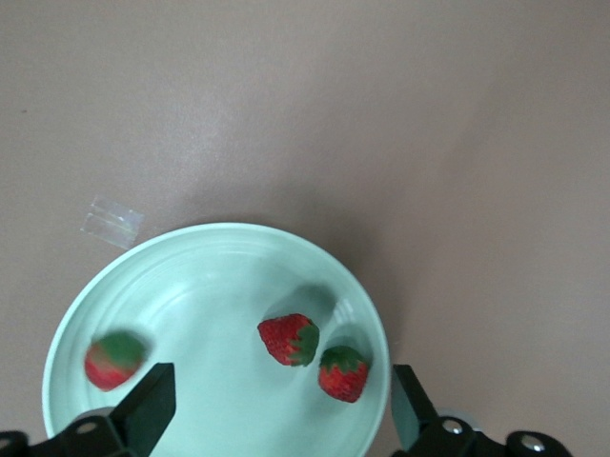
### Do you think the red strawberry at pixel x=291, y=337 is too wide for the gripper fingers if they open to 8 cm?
no

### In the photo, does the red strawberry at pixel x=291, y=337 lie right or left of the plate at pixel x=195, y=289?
right

